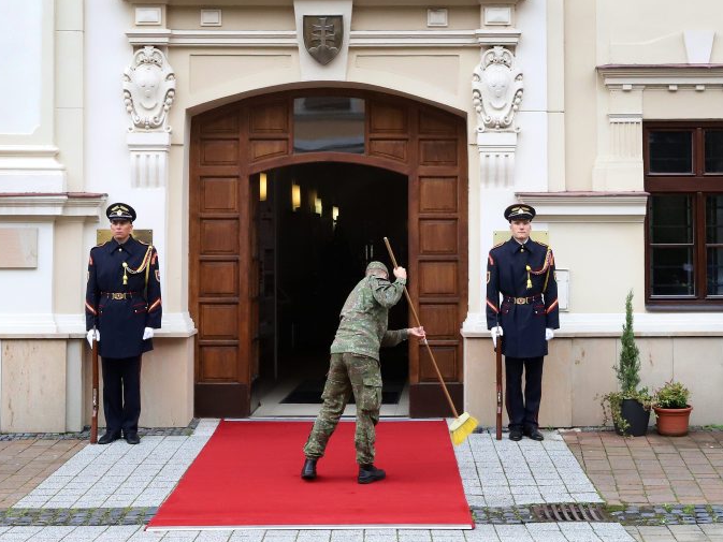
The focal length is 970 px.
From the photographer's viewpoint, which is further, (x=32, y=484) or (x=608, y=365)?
(x=608, y=365)

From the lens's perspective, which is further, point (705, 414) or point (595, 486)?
point (705, 414)

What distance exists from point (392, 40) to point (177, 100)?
2.22 m

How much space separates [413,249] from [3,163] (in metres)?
4.10

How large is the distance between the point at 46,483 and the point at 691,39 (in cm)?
725

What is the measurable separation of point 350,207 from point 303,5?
8.99m

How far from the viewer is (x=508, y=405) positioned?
9.03 m

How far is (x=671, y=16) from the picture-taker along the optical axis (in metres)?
9.63

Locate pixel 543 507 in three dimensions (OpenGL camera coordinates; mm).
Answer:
(1294, -1684, -6863)

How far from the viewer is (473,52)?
31.7 ft

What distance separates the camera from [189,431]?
9.41m

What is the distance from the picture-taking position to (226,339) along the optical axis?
10.0 metres

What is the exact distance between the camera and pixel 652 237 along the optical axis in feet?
32.0

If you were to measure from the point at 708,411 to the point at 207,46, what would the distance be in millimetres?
6136

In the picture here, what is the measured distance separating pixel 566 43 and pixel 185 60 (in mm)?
3800

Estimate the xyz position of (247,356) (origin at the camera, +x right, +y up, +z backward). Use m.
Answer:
(-1.18, -0.89, -9.99)

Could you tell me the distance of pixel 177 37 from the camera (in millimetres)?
9617

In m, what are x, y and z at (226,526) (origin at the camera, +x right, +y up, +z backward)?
(-0.91, -1.71, -6.47)

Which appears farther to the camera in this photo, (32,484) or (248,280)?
(248,280)

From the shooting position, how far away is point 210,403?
9.97 metres

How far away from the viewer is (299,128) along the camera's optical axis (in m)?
10.0
